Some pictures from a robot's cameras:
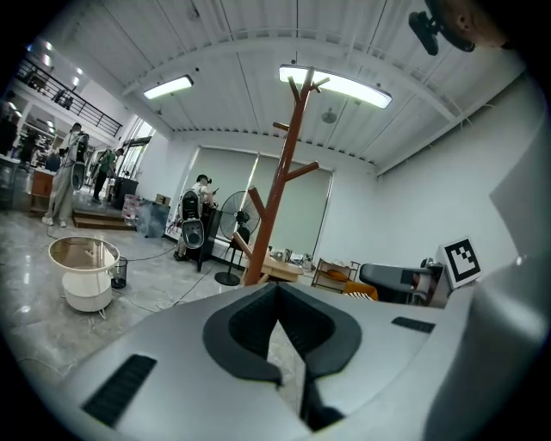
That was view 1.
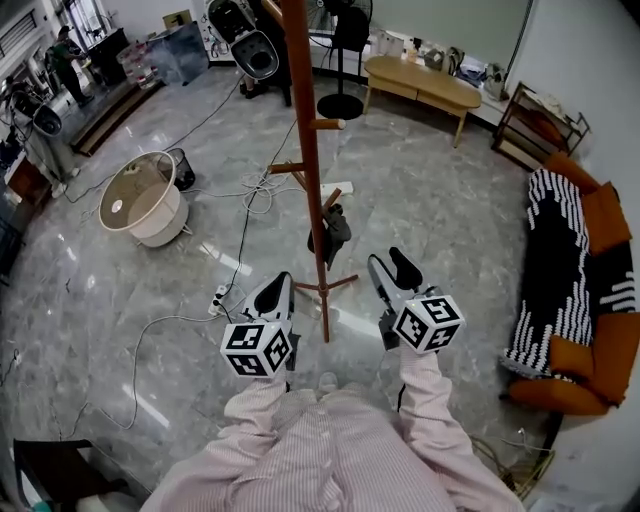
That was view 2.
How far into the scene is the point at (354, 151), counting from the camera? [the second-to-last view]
About 2.23 m from the camera.
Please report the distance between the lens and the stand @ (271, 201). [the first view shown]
Estimated at 0.31 m.
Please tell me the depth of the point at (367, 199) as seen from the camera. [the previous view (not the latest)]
Roughly 2.42 m.
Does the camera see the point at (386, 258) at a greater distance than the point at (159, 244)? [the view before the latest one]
No
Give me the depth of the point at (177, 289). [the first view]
It's 1.21 m away.
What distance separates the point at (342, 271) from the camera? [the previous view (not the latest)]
Roughly 2.24 m.
